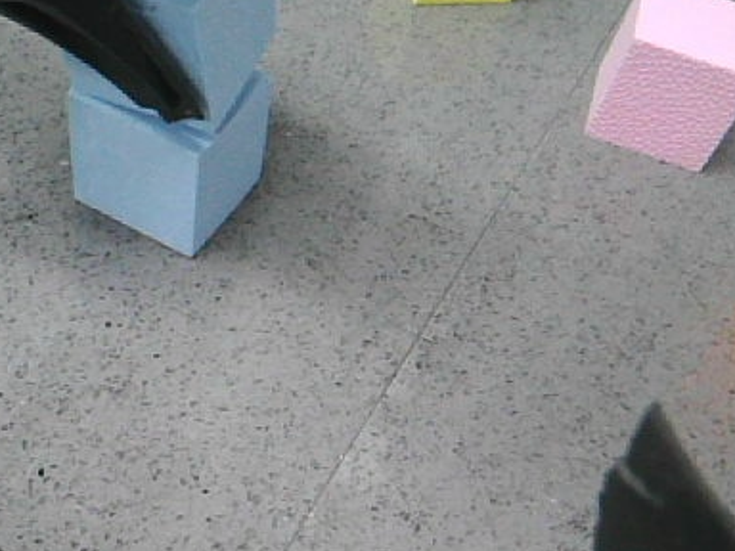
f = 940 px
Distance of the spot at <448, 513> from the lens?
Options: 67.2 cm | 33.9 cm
33.9 cm

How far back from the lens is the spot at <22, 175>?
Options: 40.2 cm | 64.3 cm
40.2 cm

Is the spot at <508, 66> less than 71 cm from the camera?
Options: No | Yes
Yes

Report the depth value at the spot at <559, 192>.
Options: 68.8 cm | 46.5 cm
46.5 cm

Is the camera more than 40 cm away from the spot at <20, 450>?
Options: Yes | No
No

